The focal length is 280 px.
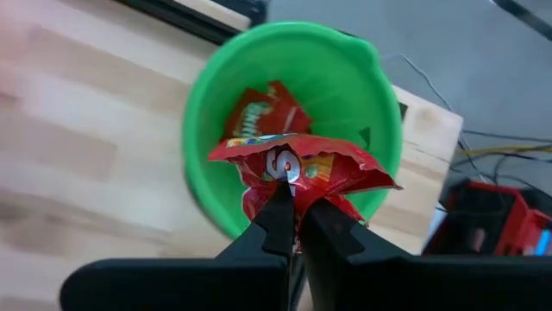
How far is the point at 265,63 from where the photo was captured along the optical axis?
244 millimetres

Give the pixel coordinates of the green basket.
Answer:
(216, 95)

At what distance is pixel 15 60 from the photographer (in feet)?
0.89

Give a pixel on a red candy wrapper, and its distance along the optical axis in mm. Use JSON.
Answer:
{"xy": [297, 164], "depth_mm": 106}

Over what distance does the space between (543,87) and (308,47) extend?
2.01m

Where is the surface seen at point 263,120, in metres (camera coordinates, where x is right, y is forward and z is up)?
(-0.011, 0.279, 0.033)

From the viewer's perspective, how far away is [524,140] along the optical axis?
1.53 metres

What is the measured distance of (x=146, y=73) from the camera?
0.30 m

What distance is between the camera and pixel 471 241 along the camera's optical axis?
3.925ft

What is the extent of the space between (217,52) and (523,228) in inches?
53.78

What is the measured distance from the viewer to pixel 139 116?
11.77 inches

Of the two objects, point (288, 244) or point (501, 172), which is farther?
point (501, 172)

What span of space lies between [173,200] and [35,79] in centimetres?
18.1

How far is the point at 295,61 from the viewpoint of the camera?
0.24m

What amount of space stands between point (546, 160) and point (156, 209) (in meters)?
2.10

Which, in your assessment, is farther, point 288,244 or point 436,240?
point 436,240

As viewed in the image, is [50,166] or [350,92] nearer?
[350,92]

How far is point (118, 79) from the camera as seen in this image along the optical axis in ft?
0.96

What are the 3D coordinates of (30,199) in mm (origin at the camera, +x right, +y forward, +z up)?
(-245, 278, -46)
